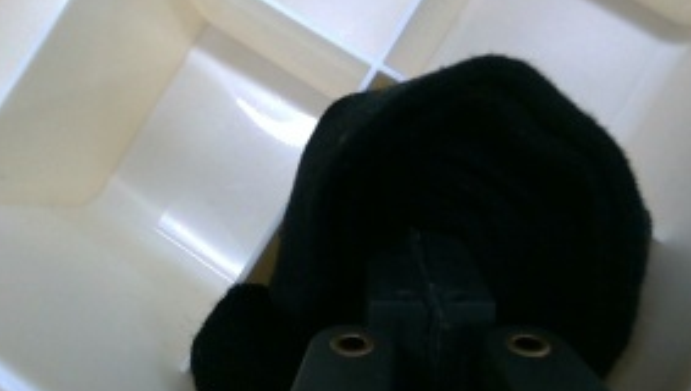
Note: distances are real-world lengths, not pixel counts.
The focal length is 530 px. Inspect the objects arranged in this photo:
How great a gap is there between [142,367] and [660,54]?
139mm

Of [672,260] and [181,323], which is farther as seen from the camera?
[181,323]

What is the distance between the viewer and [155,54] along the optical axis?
0.442ft

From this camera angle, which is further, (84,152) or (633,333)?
(84,152)

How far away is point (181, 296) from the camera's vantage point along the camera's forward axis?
130 millimetres

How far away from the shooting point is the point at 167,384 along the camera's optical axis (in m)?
0.081

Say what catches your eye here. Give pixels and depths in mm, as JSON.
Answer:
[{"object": "tray", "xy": [28, 287], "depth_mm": 89}]

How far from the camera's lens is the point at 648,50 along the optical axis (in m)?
0.135

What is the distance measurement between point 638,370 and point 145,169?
0.410ft

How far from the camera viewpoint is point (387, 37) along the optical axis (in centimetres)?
14.3

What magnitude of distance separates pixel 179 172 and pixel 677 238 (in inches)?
4.61

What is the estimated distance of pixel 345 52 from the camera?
0.092m

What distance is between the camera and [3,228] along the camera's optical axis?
105 mm

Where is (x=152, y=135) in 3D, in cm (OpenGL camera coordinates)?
(-5.2, 1.6, -14.7)

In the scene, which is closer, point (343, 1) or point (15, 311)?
point (15, 311)

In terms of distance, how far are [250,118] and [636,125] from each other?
3.94 inches

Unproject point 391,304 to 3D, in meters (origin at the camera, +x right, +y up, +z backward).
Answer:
(0.006, -0.015, -0.073)

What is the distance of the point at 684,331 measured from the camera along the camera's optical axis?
0.223ft
